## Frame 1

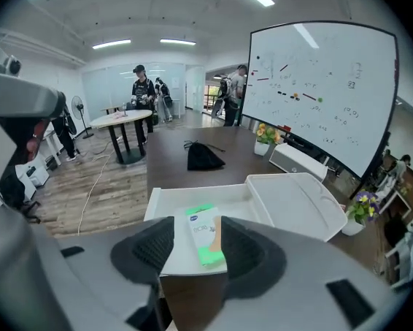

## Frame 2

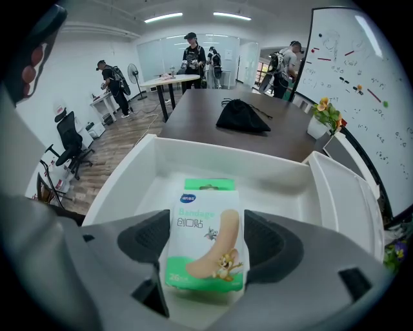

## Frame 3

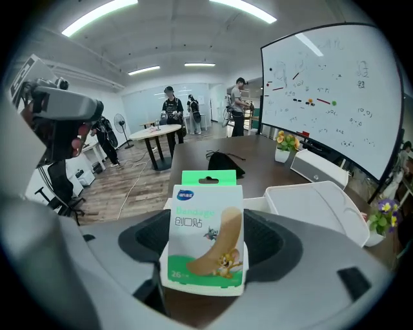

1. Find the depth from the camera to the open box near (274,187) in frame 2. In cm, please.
approximately 12.2 cm
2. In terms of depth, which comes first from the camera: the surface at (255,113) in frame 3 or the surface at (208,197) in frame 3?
the surface at (208,197) in frame 3
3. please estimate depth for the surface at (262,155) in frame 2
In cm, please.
approximately 9.7 cm
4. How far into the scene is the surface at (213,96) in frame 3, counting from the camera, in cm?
approximately 453.2 cm
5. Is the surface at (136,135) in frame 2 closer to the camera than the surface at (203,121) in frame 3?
yes
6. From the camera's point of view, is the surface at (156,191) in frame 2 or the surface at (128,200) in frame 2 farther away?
the surface at (156,191) in frame 2
